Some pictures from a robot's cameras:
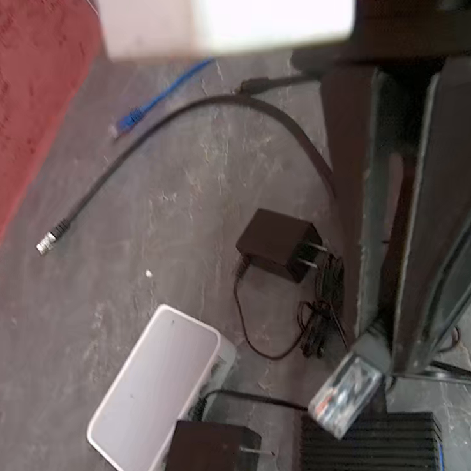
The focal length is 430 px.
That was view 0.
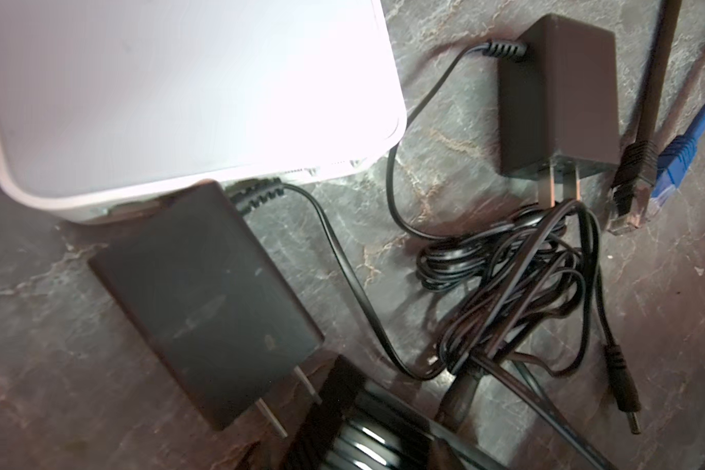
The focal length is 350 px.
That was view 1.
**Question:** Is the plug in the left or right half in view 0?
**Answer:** Right.

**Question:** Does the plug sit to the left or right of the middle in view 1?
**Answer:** Right.

